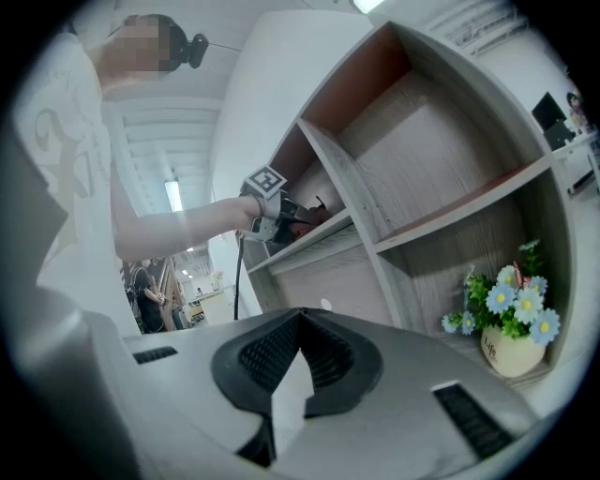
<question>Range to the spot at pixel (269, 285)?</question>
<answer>around 724 mm</answer>
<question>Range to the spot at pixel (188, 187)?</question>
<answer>around 2100 mm</answer>
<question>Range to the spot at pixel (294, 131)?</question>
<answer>around 263 mm</answer>
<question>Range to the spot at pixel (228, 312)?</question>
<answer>around 1297 mm</answer>
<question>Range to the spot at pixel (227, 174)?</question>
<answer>around 1117 mm</answer>
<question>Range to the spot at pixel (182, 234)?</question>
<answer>around 219 mm</answer>
